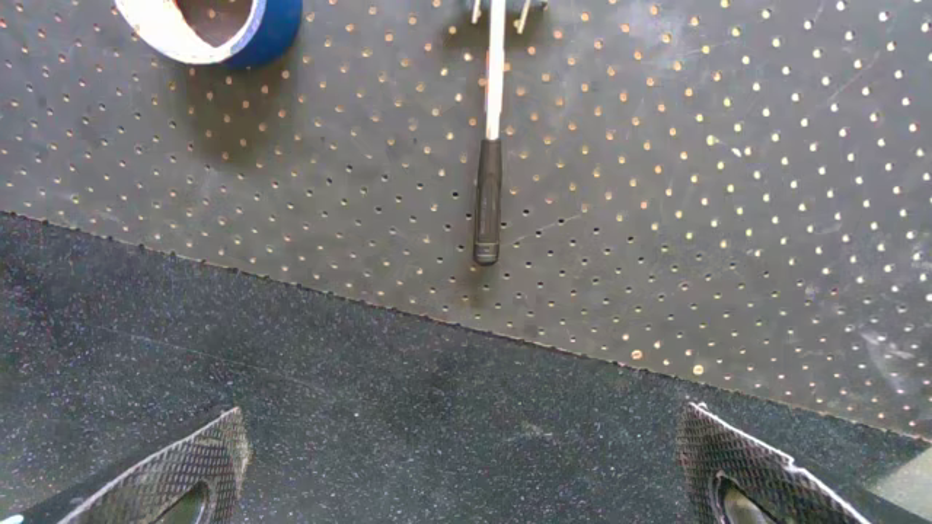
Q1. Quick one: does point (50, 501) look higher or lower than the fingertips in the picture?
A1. lower

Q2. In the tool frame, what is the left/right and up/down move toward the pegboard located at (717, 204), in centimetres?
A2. 17.0 centimetres right; 4.4 centimetres down

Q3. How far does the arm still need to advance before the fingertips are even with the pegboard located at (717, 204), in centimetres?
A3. 23.8 centimetres

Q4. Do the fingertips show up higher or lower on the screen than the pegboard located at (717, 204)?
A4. lower

